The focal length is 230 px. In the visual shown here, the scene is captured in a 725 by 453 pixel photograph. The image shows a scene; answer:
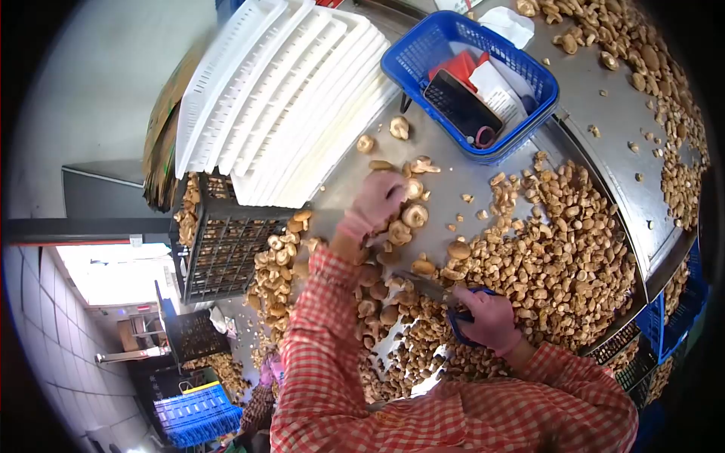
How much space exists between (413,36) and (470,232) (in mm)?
380

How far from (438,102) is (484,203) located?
22.4cm

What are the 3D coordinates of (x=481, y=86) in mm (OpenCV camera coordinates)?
(202, -235, 305)

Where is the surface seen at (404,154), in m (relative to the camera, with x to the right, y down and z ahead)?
(0.090, -0.151, 0.480)

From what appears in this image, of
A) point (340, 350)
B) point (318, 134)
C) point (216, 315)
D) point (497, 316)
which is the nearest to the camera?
point (497, 316)

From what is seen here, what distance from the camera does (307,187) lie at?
1.830 ft

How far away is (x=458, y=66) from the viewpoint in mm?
316

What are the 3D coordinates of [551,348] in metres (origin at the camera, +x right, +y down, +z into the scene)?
(0.292, 0.192, 0.227)

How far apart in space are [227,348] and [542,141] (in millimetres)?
1608

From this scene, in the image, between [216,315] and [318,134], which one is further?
[216,315]

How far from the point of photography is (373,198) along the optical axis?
40.1cm

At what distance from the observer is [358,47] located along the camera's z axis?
31.1 centimetres

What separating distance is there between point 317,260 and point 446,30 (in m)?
0.486

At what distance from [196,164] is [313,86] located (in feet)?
0.907

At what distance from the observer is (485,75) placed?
28.8 cm

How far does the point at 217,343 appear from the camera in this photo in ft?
3.331

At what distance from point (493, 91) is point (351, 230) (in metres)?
0.349

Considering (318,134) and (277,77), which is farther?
(318,134)

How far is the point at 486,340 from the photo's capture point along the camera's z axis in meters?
0.302

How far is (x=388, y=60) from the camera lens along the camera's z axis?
0.332 m

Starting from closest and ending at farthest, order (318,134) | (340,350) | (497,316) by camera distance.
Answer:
(497,316), (340,350), (318,134)

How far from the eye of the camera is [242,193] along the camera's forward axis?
484 mm

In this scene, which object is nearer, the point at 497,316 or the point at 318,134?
the point at 497,316
